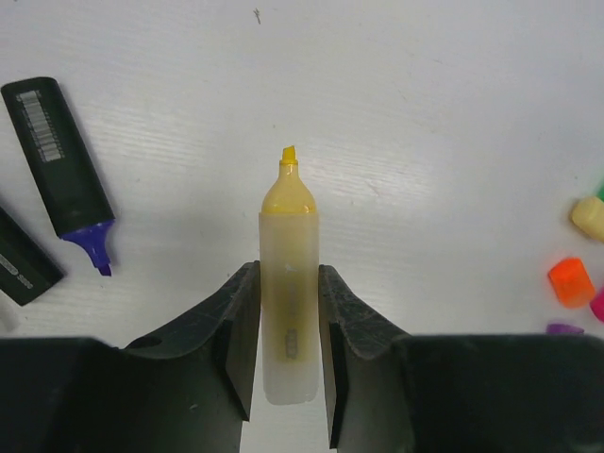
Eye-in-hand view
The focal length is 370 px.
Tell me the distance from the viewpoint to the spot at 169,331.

About 8.1 cm from the camera.

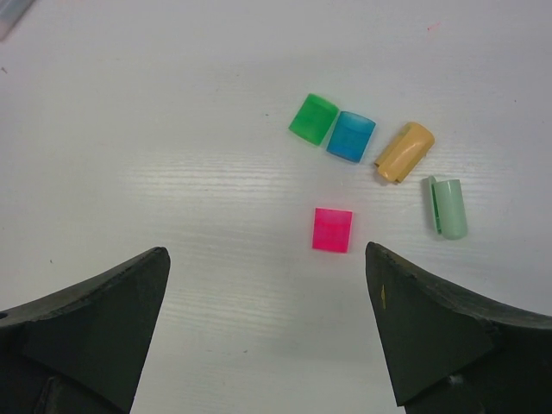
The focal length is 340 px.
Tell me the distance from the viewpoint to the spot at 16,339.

About 6.3 cm from the camera.

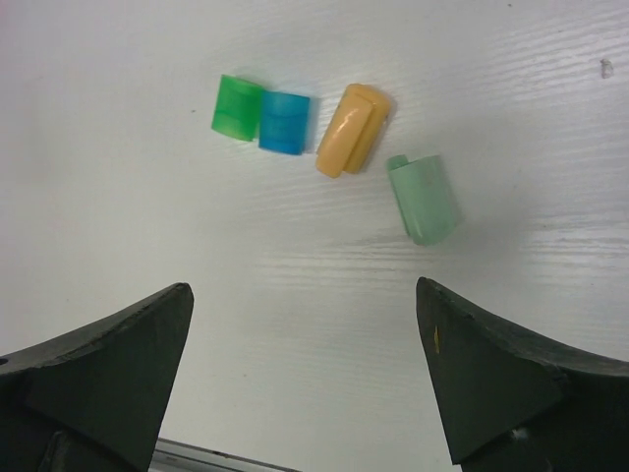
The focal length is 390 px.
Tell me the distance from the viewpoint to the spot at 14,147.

About 32.6 cm from the camera.

